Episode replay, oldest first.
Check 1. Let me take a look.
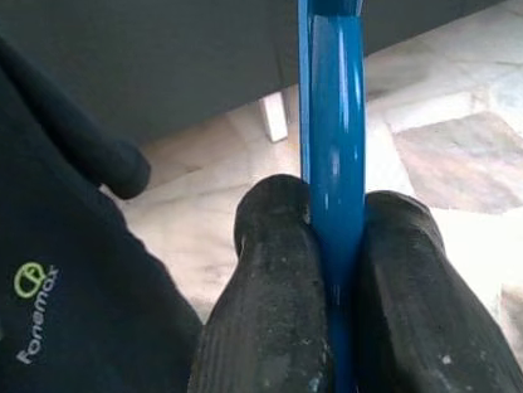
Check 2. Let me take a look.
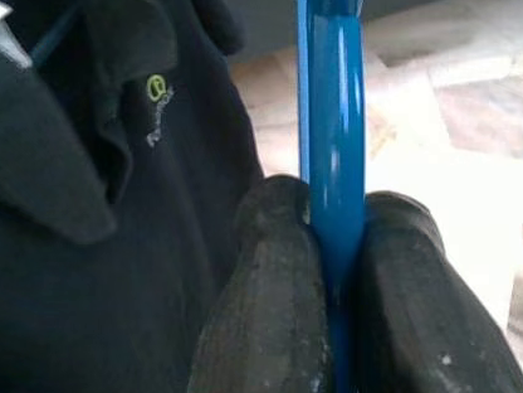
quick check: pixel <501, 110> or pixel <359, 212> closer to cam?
Pixel <359, 212>.
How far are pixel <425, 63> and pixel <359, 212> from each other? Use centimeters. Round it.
About 123 cm.
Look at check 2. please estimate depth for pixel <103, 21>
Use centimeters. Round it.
About 26 cm.
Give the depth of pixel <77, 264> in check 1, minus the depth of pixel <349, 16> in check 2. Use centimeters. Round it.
27 cm.
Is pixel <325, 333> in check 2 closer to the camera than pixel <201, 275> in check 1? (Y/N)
Y.
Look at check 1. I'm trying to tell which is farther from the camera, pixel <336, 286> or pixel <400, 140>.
Pixel <400, 140>.
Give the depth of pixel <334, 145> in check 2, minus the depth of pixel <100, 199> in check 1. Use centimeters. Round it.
-28 cm.
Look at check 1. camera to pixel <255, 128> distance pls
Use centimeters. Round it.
About 116 cm.
